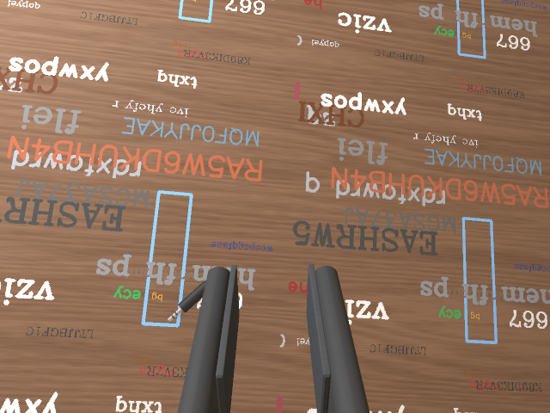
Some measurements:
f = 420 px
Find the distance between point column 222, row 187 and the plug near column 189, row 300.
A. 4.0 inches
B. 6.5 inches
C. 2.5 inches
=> A. 4.0 inches
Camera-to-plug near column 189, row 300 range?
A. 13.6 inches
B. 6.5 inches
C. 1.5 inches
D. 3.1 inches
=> A. 13.6 inches
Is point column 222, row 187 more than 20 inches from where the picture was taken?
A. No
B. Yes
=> A. No
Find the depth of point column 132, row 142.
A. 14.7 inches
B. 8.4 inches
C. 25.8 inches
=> A. 14.7 inches
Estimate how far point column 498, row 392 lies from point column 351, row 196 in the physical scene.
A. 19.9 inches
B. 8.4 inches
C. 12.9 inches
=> B. 8.4 inches
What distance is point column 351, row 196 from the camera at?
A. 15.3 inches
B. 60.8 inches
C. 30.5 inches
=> A. 15.3 inches
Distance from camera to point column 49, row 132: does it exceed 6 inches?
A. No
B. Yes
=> B. Yes
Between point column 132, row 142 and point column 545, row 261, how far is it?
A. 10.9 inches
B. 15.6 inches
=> B. 15.6 inches
